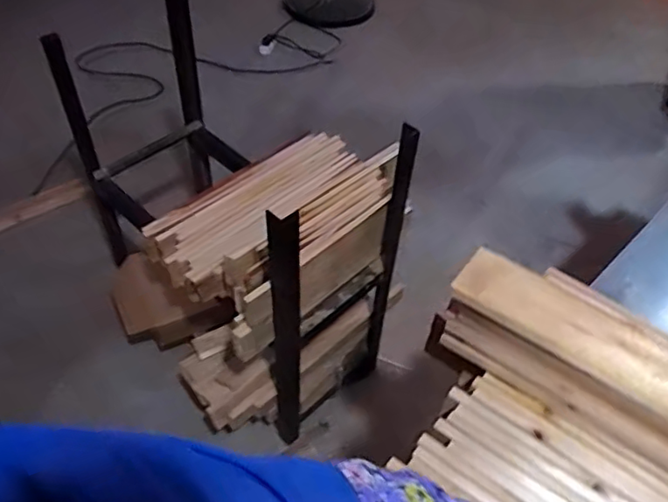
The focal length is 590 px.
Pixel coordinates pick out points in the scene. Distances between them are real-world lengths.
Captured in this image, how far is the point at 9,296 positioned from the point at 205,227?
0.819 m

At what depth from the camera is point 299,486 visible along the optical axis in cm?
30.6

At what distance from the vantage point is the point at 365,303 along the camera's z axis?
1.471m

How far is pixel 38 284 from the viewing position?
1716 millimetres

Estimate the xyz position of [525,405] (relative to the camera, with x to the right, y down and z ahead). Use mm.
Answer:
(233, 188, 707)

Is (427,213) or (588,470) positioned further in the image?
(427,213)

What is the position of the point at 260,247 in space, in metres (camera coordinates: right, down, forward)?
(-0.134, -0.006, 1.081)

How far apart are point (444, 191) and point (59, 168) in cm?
145.3

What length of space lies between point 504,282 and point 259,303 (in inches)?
20.19

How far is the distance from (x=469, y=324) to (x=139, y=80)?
2198mm

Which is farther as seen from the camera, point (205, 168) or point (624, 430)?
point (205, 168)

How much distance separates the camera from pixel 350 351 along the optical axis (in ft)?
4.779

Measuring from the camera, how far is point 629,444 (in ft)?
2.139

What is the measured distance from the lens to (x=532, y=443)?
67.7cm

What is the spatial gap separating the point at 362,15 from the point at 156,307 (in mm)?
1699

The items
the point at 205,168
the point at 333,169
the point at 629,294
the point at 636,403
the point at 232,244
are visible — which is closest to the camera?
the point at 636,403

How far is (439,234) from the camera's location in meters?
2.007

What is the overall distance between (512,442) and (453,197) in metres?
1.362

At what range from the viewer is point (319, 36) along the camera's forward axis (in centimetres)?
261.0

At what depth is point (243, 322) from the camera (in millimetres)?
1072

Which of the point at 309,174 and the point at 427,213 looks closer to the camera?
the point at 309,174

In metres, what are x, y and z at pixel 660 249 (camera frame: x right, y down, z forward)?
(0.556, -0.002, 1.002)

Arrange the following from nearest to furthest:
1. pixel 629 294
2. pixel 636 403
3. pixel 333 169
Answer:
1. pixel 636 403
2. pixel 629 294
3. pixel 333 169
